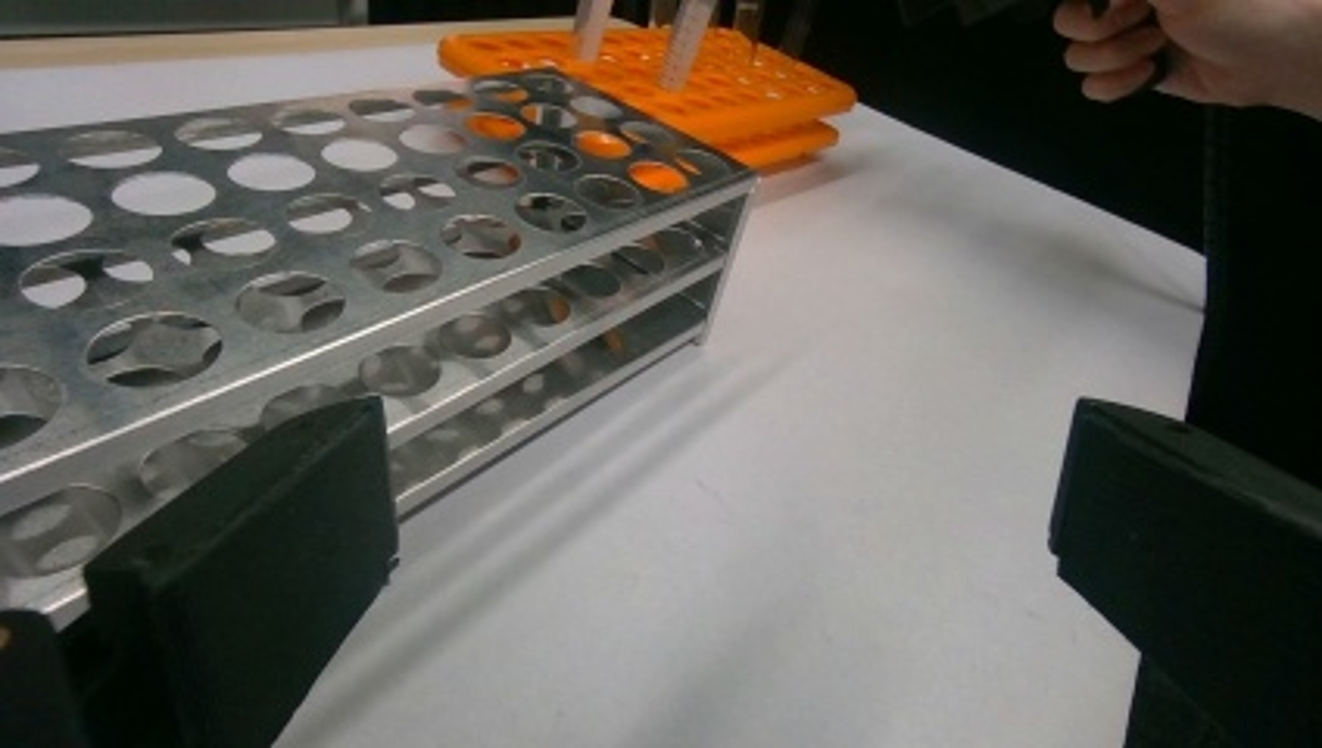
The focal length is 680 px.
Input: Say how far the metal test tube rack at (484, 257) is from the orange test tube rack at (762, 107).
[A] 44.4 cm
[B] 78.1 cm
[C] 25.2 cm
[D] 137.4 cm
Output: [C] 25.2 cm
